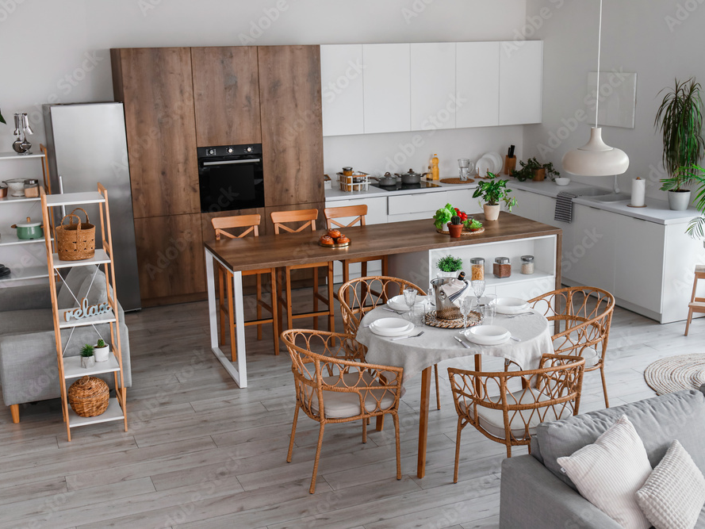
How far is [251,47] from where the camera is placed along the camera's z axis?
6.82 meters

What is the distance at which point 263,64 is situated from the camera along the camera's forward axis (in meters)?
6.91

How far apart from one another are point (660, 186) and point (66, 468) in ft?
18.2

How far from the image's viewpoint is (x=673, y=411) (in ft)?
10.8

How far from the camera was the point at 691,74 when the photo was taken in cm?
645

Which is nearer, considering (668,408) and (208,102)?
(668,408)

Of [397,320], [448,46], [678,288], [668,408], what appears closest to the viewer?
[668,408]

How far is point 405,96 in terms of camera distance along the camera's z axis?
25.3 feet

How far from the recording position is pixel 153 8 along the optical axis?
7031mm

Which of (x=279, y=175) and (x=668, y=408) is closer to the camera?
(x=668, y=408)

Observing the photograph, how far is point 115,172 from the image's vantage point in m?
6.62

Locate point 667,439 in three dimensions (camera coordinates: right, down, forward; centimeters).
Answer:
(137, 76, 320)

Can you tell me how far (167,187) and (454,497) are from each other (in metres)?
4.17

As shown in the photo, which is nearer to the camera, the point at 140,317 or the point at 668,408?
the point at 668,408

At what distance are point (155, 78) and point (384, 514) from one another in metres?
4.49

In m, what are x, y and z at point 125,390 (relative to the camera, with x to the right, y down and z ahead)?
(-1.53, 0.85, 5.03)

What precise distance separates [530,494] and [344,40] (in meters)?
5.84

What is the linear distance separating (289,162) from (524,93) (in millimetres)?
2921

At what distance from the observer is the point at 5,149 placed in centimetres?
686

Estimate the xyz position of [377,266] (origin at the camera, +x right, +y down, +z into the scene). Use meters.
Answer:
(0.27, 0.02, 7.75)

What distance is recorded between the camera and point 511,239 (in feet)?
19.2

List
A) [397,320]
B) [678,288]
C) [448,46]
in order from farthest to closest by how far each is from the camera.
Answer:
[448,46] > [678,288] > [397,320]

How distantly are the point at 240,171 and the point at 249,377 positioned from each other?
2311 mm
